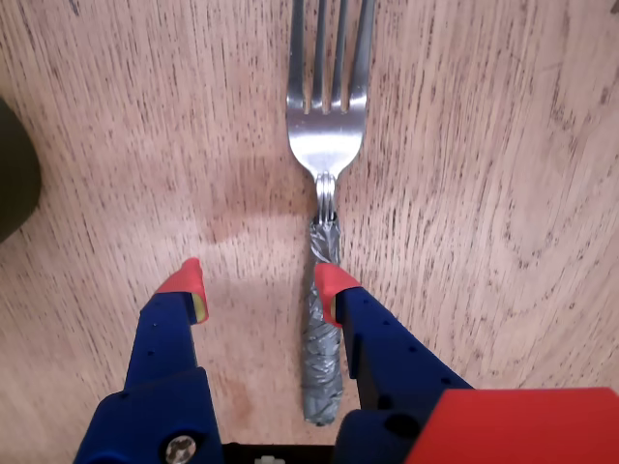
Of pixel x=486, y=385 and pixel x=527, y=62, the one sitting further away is pixel x=486, y=385.
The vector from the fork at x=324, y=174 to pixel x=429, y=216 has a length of 47 mm.
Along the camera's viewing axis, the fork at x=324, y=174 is 201 mm out.
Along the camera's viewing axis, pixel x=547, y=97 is 202 mm out.
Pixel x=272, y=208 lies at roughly 219 mm from the camera.
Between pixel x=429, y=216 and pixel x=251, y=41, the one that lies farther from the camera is pixel x=429, y=216.
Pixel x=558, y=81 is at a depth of 198 mm.
